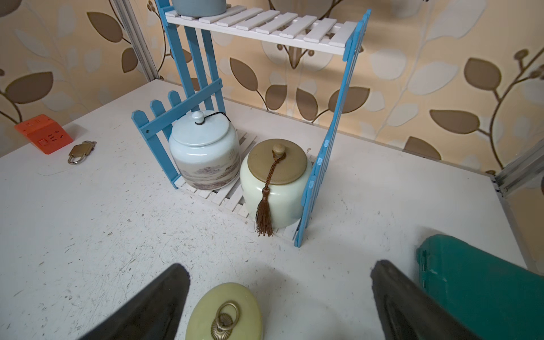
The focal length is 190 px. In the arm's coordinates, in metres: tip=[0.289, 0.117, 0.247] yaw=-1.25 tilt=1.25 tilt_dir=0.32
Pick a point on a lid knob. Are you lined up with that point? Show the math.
Lid knob: pixel (197, 116)
Going straight down, the gripper lands at: (273, 336)
Error right in the picture: about -0.138 m
Error up in the picture: about 0.253 m
Picture right, in the arm's axes = (cos(yaw), sin(yaw)) = (cos(-1.25), sin(-1.25)) = (0.315, -0.949)
Picture up, in the arm's axes = (-sin(yaw), cos(yaw)) = (0.949, 0.315)
Move = error right * picture right + error up * picture up = -0.138 * (0.315, -0.949) + 0.253 * (0.949, 0.315) = (0.197, 0.211) m
Goal = tip + move = (0.289, 0.117) + (0.197, 0.211) = (0.486, 0.328) m
Distance to move = sqrt(0.197^2 + 0.211^2) = 0.289 m
Lined up (within 0.02 m)? 0.289 >= 0.02, so no
